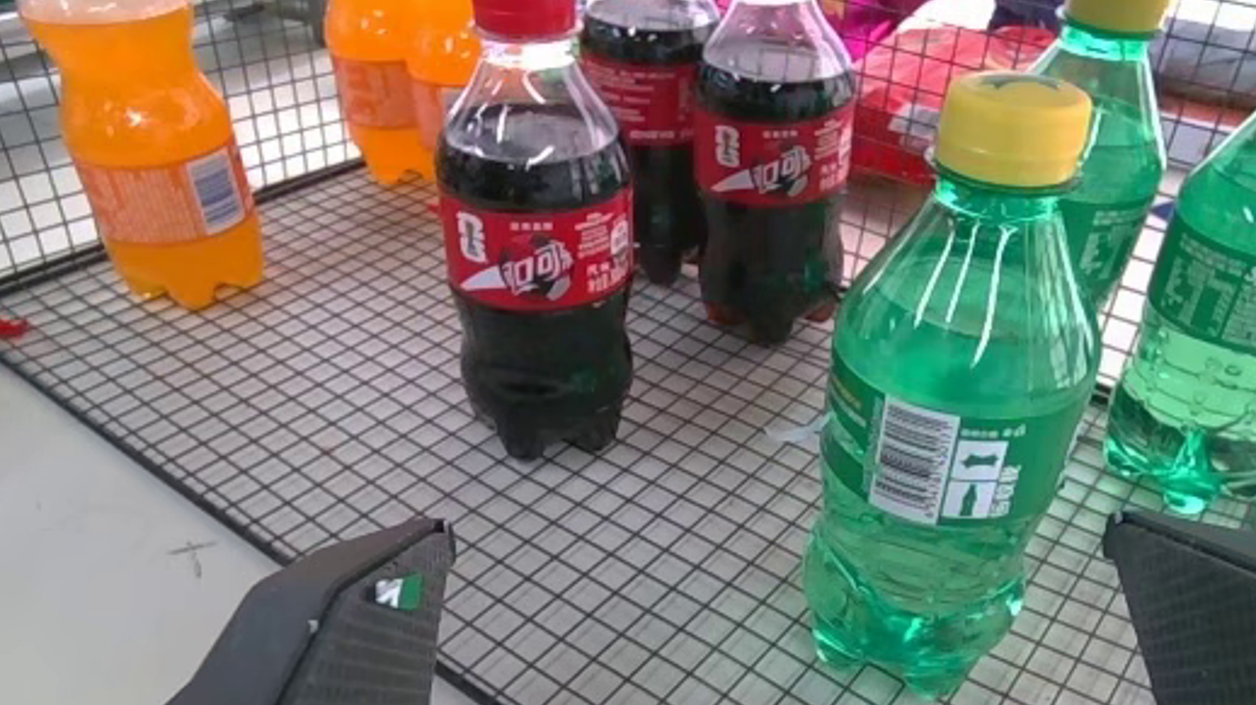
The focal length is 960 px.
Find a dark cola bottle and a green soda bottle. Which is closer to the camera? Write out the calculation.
Dark cola bottle: at (541, 214), depth ≈ 28.8 cm
Green soda bottle: at (951, 386), depth ≈ 20.9 cm
Comparison: 20.9 < 28.8
Answer: green soda bottle
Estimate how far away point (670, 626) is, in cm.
29.5
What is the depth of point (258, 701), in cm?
6.5
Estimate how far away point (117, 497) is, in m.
0.32
